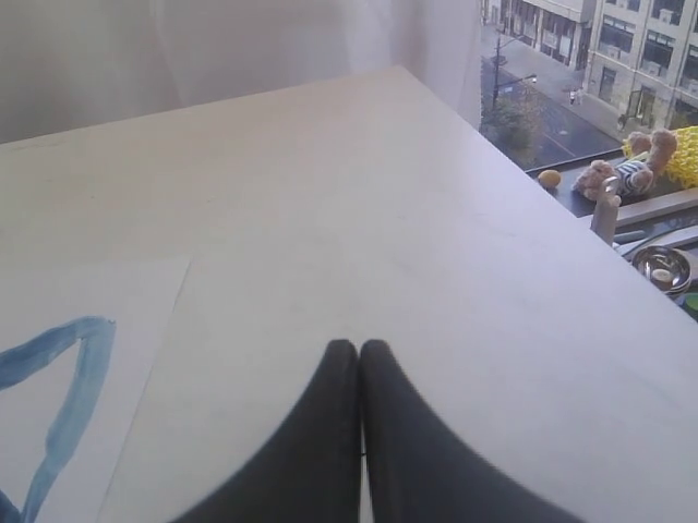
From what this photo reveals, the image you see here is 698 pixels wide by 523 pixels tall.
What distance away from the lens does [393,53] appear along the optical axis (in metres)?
0.803

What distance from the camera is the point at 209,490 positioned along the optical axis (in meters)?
0.274

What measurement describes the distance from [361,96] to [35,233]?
400 mm

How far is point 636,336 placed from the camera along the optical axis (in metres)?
0.324

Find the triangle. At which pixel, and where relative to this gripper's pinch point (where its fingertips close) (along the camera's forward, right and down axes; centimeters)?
[60, 403], offset (20.7, -17.4, 6.7)

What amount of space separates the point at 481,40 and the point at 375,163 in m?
0.410

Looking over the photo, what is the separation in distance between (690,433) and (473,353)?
0.113 meters

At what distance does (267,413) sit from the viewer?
0.307 metres

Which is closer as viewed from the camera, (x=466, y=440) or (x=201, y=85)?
(x=466, y=440)

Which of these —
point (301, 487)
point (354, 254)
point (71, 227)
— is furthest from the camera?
point (71, 227)

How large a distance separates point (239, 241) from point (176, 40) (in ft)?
1.345

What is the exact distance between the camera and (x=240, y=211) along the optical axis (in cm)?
48.5

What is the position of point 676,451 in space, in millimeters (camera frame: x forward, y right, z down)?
(263, 159, 104)

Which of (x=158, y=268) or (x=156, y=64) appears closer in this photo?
(x=158, y=268)

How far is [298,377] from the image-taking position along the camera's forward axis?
1.065ft

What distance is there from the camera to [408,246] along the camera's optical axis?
418 mm

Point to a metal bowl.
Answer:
[659,265]

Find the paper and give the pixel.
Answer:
(67, 436)

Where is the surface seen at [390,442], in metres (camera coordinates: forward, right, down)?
(0.076, 0.006, 0.029)

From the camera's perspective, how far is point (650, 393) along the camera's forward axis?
0.954 ft
